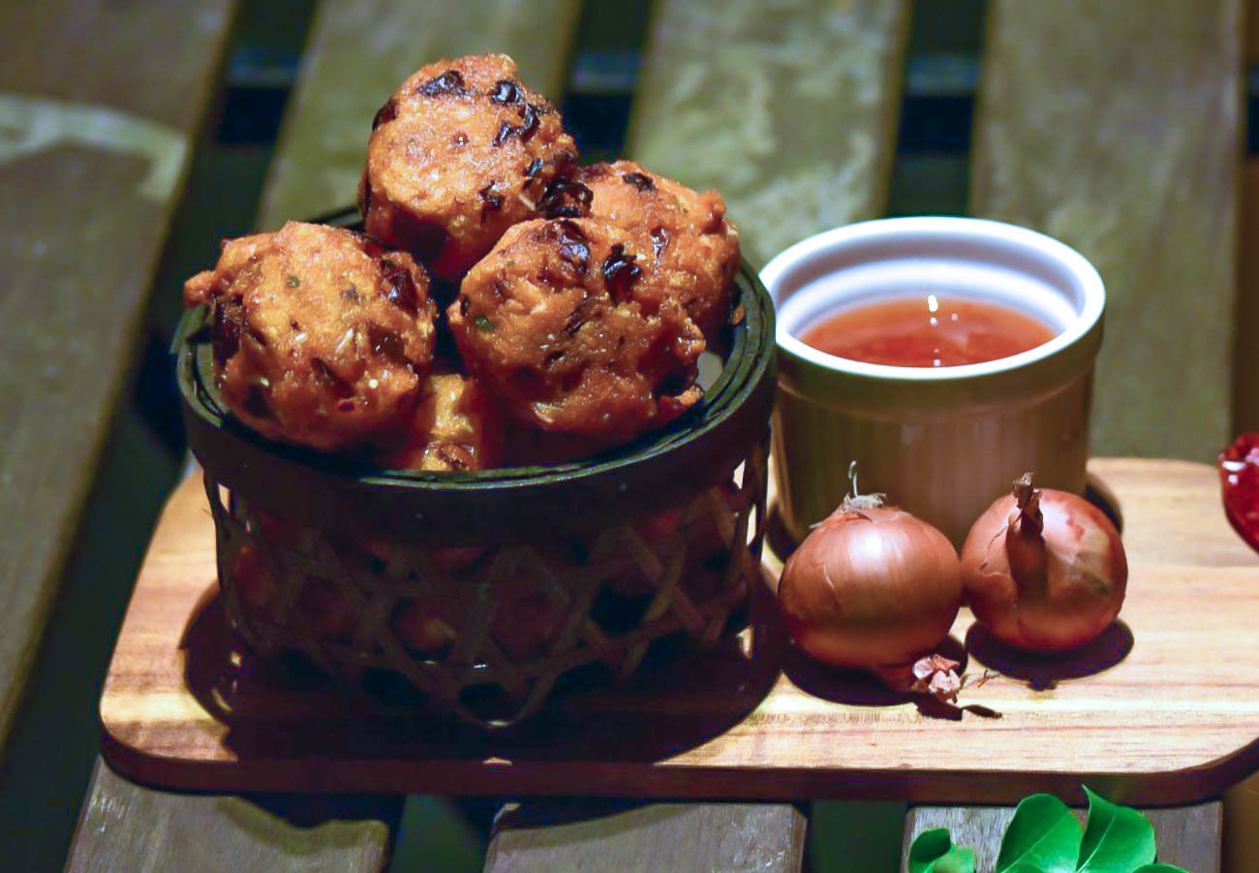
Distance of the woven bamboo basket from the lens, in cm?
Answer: ~57.8 cm.
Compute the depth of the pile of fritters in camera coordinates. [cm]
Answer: ~57.4 cm.
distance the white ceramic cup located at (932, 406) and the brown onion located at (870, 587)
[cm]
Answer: ~5.4 cm.
